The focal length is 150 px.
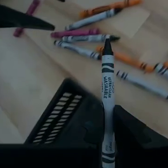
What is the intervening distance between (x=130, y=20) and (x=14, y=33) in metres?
0.21

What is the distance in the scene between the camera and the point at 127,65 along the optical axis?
20.1 centimetres

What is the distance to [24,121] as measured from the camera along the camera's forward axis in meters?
0.27

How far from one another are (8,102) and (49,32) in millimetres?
147

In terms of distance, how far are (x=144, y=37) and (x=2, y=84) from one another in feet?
0.87

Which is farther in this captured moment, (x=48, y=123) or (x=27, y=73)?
(x=27, y=73)

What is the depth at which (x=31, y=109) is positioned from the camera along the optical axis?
264mm

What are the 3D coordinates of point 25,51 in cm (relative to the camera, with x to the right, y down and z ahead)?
(-10.5, -5.8, 28.1)

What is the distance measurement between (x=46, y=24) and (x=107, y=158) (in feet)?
0.48

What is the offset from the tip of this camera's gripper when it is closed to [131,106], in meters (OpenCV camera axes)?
(0.044, 0.010, 0.086)

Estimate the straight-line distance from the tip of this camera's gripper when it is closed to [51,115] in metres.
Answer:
0.11

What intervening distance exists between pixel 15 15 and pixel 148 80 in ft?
0.55

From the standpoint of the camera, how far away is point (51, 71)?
0.25 meters

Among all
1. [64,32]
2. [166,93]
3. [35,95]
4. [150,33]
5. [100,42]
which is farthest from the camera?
[35,95]

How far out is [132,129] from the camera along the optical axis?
0.217 feet

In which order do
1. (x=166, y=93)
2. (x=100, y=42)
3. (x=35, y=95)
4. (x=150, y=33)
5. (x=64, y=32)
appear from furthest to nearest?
(x=35, y=95) → (x=64, y=32) → (x=100, y=42) → (x=150, y=33) → (x=166, y=93)

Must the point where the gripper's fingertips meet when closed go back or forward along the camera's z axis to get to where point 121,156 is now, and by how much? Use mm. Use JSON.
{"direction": "back", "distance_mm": 33}

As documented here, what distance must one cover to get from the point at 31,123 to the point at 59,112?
0.09m

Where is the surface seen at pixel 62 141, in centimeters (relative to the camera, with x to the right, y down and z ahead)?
(-3.2, 8.6, 23.1)

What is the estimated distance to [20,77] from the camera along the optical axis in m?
0.28

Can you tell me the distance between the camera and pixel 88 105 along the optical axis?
0.22m

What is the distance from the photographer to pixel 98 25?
0.737 ft

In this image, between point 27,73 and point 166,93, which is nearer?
point 166,93

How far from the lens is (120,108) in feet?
0.31

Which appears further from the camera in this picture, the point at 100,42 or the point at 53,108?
the point at 100,42

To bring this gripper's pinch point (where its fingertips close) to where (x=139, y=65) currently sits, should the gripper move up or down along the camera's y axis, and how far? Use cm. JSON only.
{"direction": "up", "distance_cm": 4.3}

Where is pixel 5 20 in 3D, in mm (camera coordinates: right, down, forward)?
(-78, -64, 157)
